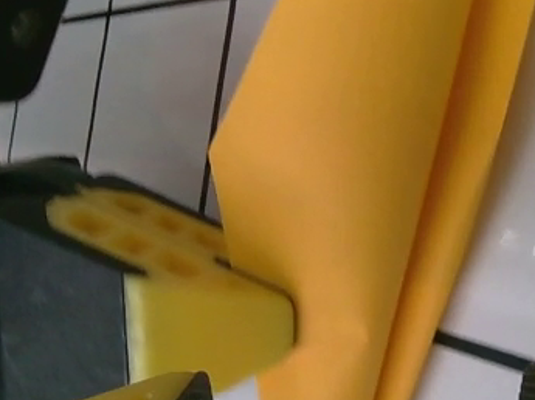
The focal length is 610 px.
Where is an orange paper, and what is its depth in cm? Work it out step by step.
Location: (351, 154)
Edge pixels: (224, 122), (480, 198)
Size in pixels = sqrt((480 - 224)^2 + (198 - 122)^2) = 267 px
Physical size: about 6.3 cm
Depth = focal length * physical size / size in pixels = 610 * 6.3 / 267 = 14.4 cm
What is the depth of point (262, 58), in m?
0.137
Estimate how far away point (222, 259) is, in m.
0.152
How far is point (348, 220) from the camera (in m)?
0.139
